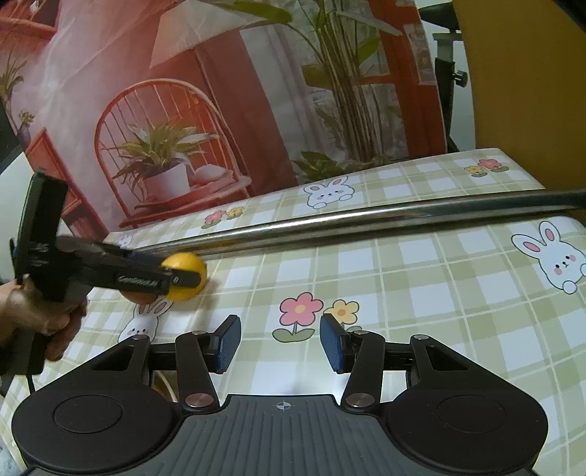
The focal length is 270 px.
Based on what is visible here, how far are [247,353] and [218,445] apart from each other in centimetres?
20.2

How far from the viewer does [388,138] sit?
0.574 metres

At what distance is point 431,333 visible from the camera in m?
0.186

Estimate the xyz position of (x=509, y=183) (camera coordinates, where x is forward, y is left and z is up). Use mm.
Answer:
(274, -317, 101)

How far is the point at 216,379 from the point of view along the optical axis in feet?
0.735

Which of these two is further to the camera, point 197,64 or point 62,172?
point 62,172

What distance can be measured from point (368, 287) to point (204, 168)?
0.576 metres

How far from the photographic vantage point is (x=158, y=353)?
8.2 centimetres

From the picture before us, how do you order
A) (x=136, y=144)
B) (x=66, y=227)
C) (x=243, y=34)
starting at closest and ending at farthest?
(x=243, y=34)
(x=136, y=144)
(x=66, y=227)

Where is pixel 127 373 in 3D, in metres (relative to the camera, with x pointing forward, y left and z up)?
(0.062, 0.043, -0.032)

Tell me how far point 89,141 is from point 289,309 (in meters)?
0.778

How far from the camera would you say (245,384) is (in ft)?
0.697

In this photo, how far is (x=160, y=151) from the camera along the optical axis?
0.640 m

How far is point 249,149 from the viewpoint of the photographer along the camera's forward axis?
63.7 centimetres

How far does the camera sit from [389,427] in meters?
0.047

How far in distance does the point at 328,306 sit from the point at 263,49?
0.550m

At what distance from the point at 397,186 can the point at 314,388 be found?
299 millimetres

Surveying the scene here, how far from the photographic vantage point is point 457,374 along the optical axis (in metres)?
0.061

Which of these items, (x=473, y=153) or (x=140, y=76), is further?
(x=140, y=76)

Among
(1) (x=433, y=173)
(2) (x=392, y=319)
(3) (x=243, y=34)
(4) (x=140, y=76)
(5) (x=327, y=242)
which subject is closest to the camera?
(2) (x=392, y=319)

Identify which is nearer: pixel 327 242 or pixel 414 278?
pixel 414 278

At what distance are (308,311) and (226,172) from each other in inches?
21.02

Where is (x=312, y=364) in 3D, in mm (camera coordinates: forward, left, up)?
(208, -23, -87)
